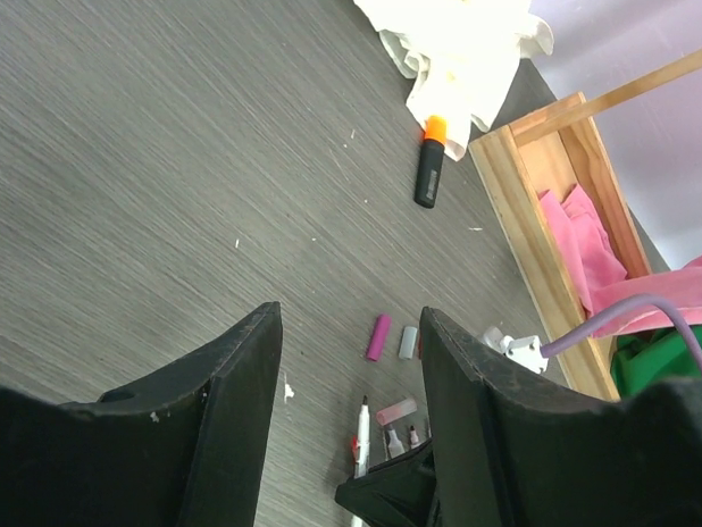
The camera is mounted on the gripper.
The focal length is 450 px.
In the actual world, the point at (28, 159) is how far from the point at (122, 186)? 5.3 cm
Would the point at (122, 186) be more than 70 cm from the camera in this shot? No
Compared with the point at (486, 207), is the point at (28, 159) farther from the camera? No
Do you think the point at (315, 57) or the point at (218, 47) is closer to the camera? The point at (218, 47)
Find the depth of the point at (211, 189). 33.8 cm
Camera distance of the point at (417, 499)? 30.3 cm
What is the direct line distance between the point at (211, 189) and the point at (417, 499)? 26.8 cm
